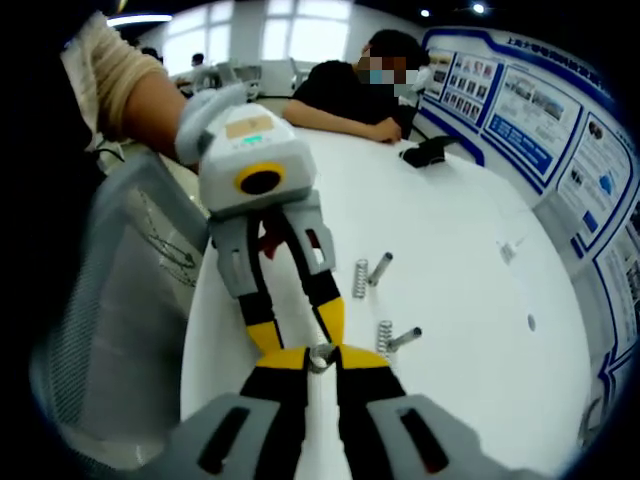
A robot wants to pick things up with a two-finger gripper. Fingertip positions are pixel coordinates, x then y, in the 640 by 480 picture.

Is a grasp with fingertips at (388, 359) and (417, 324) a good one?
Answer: Yes

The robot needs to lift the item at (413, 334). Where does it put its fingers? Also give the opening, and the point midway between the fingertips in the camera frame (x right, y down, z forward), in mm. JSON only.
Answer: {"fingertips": [[388, 355], [415, 325]], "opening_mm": 50, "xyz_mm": [84, 99, 195]}

